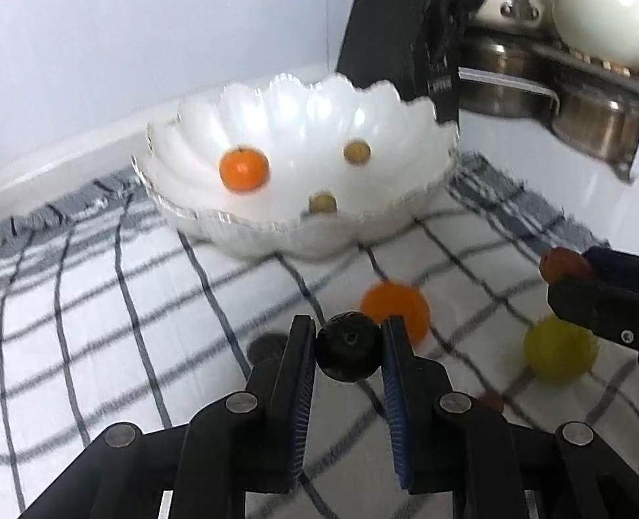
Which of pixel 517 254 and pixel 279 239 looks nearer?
pixel 279 239

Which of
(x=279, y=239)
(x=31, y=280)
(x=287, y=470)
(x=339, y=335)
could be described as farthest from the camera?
(x=31, y=280)

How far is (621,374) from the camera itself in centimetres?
20.9

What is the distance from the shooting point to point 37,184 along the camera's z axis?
36.9cm

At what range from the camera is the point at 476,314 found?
264 mm

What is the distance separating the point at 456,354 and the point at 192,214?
192mm

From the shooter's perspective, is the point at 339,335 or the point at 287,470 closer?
the point at 287,470

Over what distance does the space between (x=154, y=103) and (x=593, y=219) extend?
1.651 ft

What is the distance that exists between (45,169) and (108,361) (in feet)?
0.865

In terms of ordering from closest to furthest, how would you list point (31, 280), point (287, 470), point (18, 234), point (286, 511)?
point (287, 470) → point (286, 511) → point (31, 280) → point (18, 234)

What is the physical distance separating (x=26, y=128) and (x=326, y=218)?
0.364 meters

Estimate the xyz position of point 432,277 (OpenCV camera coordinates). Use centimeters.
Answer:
(8.4, 1.4, 29.3)

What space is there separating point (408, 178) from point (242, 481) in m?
0.327

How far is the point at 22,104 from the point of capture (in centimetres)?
32.4

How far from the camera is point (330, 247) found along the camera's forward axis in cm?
27.6

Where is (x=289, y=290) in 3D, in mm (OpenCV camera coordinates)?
(-21, 23, 290)

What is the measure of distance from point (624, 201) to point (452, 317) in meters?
0.291

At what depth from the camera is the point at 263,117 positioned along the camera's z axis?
17.12 inches

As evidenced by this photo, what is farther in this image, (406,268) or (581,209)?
(581,209)

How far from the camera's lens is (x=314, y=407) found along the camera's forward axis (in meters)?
0.222

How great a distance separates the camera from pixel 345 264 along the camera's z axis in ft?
1.008

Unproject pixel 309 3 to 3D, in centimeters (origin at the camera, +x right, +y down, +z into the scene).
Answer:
(-1.8, -33.7, 45.8)

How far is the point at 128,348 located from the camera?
0.253 meters
